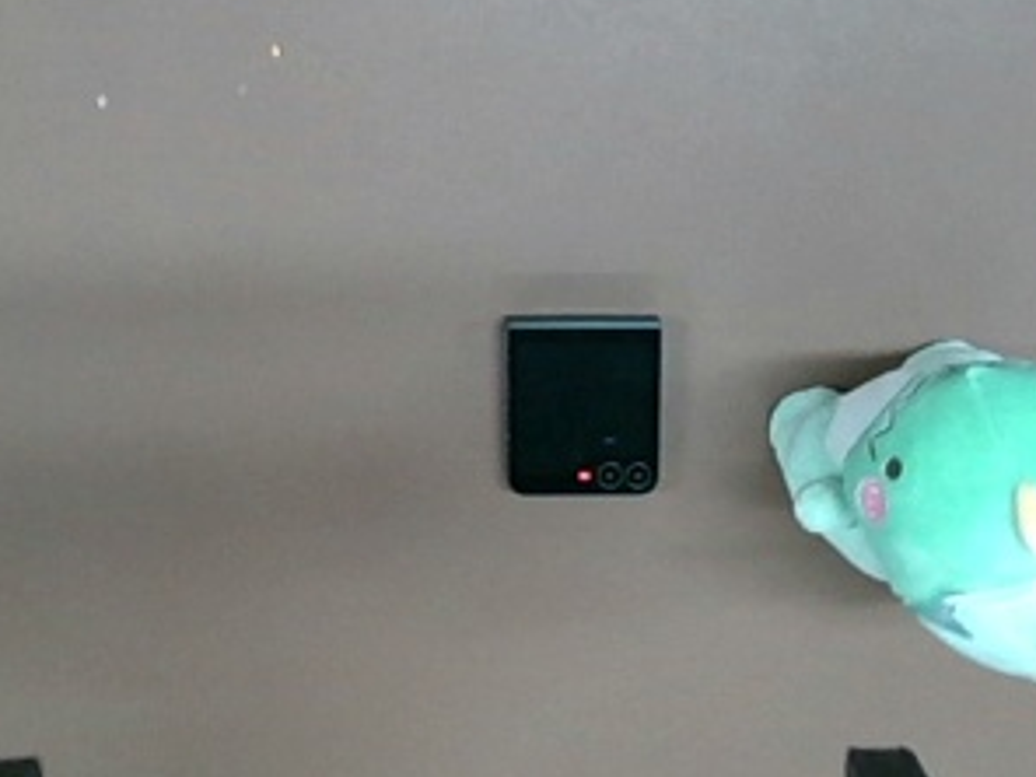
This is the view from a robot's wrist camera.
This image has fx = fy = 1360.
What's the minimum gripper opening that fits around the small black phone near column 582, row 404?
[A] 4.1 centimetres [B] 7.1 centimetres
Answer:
B
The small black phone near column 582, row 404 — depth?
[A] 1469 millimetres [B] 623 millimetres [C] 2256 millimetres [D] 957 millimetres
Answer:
B
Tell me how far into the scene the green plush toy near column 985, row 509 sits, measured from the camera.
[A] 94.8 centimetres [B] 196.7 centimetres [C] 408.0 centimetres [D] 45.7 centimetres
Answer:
D
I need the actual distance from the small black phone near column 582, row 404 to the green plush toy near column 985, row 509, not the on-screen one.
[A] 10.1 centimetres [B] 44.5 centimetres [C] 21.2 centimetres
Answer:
C
